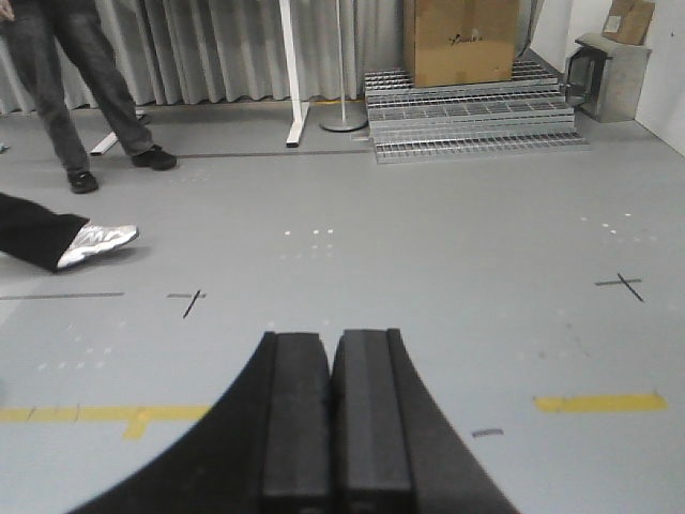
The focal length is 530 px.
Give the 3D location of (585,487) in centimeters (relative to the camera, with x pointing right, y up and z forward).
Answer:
(49.4, -49.0, 102.4)

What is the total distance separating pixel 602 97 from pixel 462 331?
5.941 ft

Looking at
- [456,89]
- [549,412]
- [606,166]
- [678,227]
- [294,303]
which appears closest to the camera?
[549,412]

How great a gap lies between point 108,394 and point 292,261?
2.256 ft

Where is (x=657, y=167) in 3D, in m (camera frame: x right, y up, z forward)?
(1.340, 0.270, 2.175)

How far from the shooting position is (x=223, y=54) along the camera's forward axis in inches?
123.30

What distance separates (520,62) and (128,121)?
2077 mm

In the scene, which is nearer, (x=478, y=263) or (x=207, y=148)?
(x=478, y=263)

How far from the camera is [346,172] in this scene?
2346 mm

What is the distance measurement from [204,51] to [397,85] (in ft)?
3.902

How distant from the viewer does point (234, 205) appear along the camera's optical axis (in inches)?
84.58

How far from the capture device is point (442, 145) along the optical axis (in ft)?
8.230

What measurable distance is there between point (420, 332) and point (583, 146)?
4.801 ft

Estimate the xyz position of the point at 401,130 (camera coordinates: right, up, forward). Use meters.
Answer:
(0.344, 0.493, 2.517)

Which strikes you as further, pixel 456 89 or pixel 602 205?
pixel 456 89

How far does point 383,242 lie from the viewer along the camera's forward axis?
71.96 inches

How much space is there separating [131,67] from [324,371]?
11.425ft

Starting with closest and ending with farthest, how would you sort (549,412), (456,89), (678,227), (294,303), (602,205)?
(549,412), (294,303), (678,227), (602,205), (456,89)

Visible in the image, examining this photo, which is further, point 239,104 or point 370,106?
point 239,104

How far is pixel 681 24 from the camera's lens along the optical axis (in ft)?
7.354

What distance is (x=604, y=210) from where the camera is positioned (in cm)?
191.3

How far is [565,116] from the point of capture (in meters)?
2.484

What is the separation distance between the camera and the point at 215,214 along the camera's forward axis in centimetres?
209.4
